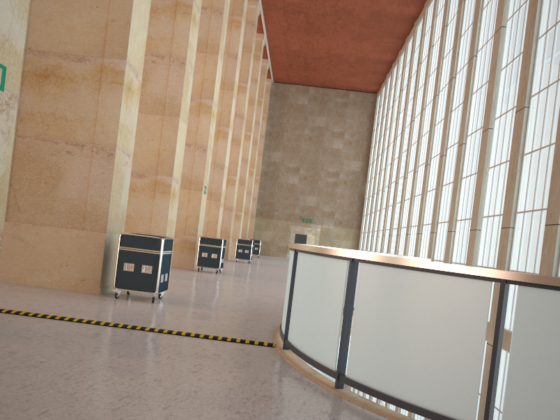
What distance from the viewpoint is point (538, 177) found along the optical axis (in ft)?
54.7

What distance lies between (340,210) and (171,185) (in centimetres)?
4165

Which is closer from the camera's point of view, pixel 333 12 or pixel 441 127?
pixel 441 127

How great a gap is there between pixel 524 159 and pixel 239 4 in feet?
71.5

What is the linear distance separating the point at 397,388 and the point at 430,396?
46 centimetres

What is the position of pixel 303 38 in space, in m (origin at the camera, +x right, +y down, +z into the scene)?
(1.78, -13.13, 48.24)

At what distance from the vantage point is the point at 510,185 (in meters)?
18.4

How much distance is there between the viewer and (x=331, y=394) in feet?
24.4

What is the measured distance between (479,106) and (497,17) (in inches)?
124

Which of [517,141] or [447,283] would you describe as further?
[517,141]

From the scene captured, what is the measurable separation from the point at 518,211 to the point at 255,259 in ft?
106

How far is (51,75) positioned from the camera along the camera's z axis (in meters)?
14.8

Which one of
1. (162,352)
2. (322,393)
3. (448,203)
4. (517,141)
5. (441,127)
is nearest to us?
(322,393)

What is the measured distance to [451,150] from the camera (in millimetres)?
27242

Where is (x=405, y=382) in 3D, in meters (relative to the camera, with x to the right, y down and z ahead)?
(1.38, 1.89, 6.71)

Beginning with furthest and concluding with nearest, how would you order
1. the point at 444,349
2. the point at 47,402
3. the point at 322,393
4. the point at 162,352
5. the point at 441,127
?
1. the point at 441,127
2. the point at 162,352
3. the point at 322,393
4. the point at 444,349
5. the point at 47,402

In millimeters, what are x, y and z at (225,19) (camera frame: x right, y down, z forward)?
(-2526, -8743, 28930)

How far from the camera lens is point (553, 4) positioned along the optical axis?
17398mm

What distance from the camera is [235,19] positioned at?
1376 inches

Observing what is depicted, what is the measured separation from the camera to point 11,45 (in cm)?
920

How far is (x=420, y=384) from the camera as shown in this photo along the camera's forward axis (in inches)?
258

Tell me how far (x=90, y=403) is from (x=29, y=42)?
11.5 m

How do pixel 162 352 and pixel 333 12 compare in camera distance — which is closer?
pixel 162 352
